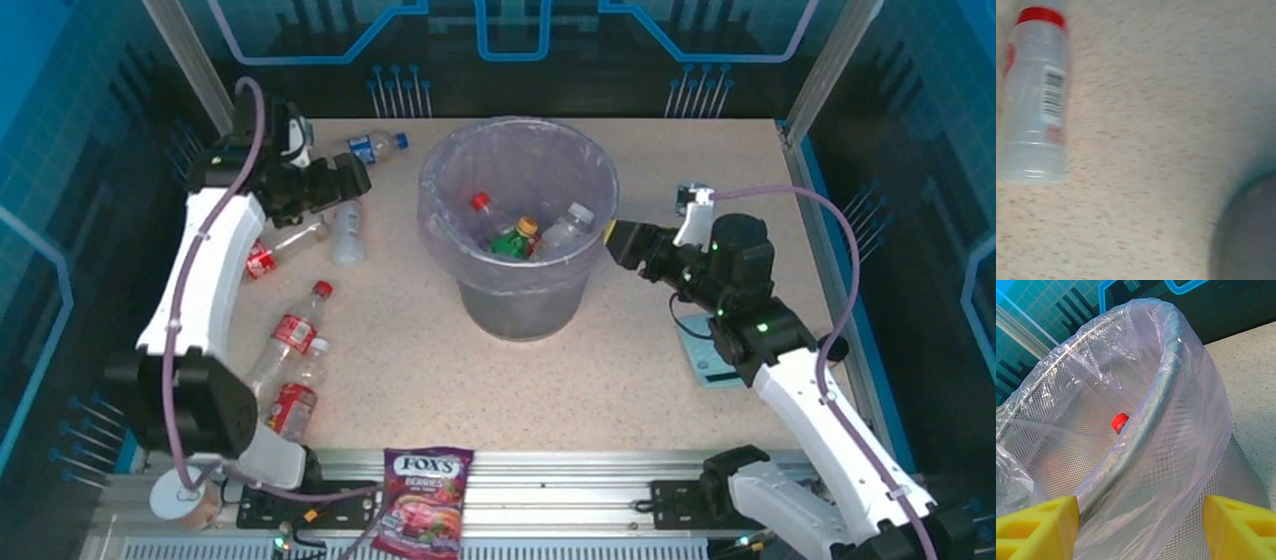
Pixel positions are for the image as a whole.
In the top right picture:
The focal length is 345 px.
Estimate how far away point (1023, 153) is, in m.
0.250
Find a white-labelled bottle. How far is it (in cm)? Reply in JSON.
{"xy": [1035, 87], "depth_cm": 26.3}
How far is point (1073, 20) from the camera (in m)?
0.333
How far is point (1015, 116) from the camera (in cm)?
25.9
